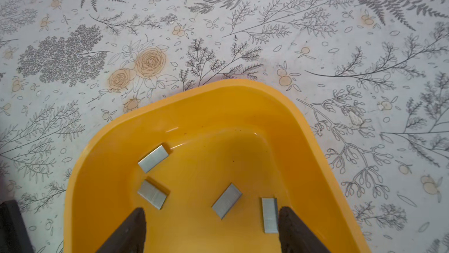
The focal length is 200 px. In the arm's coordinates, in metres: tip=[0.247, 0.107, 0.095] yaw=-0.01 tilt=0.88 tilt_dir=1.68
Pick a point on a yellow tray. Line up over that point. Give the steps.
Yellow tray: pixel (208, 92)
Going straight down, the gripper lands at: (222, 209)
Error right in the picture ≈ -0.004 m
Error up in the picture ≈ 0.076 m
Picture right, in the arm's axes = (cos(yaw), sin(yaw)) = (cos(-0.01), sin(-0.01)) = (1.000, -0.010)
Picture up, in the arm's axes = (-sin(yaw), cos(yaw)) = (0.010, 1.000)
Move = error right × picture right + error up × picture up = -0.004 × (1.000, -0.010) + 0.076 × (0.010, 1.000) = (-0.003, 0.076) m
Target = tip + move = (0.247, 0.107) + (-0.003, 0.076) = (0.244, 0.183) m
Length of the move = √((-0.003)² + 0.076²) = 0.076 m
Lined up to begin with (within 0.02 m)? 0.076 ≥ 0.02, so no
